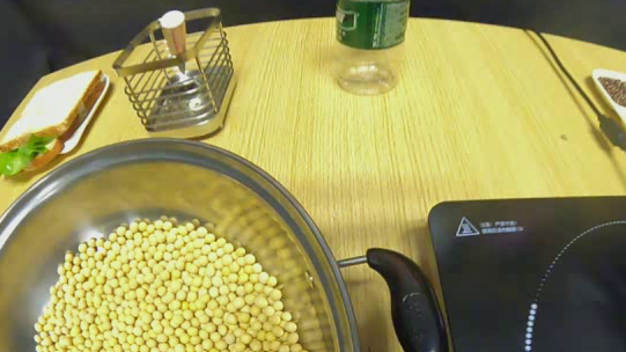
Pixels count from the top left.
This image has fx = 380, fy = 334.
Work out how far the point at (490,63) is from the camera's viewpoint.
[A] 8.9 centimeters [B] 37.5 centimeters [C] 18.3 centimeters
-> B
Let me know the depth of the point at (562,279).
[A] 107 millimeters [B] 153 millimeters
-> B
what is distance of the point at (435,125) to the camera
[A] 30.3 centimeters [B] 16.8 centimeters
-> A
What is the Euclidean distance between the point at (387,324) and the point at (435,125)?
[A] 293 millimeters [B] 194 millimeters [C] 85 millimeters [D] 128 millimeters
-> B
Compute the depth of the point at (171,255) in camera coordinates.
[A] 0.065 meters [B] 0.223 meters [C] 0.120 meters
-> B
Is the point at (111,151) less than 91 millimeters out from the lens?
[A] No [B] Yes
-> A
